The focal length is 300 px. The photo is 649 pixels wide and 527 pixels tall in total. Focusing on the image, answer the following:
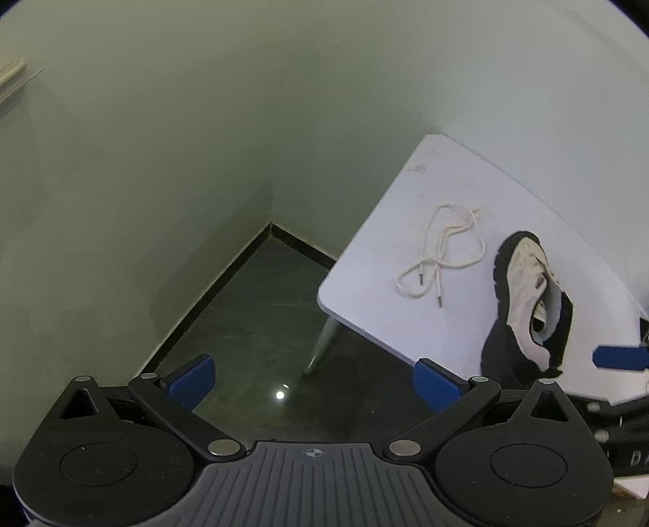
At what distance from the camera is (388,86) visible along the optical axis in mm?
473

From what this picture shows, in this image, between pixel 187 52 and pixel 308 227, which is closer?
pixel 187 52

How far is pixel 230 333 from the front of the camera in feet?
3.117

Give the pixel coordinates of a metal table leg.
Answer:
(322, 340)

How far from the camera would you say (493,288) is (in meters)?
0.366

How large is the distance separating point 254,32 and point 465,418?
0.596 meters

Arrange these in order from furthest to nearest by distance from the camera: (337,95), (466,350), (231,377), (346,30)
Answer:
(231,377) → (337,95) → (346,30) → (466,350)

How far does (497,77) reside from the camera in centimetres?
35.0

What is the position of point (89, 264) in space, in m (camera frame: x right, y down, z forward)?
(-0.404, -0.035, 0.427)

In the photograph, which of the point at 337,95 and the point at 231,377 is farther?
the point at 231,377

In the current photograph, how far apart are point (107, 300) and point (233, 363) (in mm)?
478

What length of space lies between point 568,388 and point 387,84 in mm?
610

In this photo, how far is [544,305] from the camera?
1.025 ft

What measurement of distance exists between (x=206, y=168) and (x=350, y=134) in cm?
31.8

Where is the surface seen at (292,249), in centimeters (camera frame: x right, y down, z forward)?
(-9.3, -12.3, 110.3)

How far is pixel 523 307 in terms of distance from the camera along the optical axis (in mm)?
281

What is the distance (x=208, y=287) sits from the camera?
898 millimetres

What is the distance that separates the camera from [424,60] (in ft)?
1.298
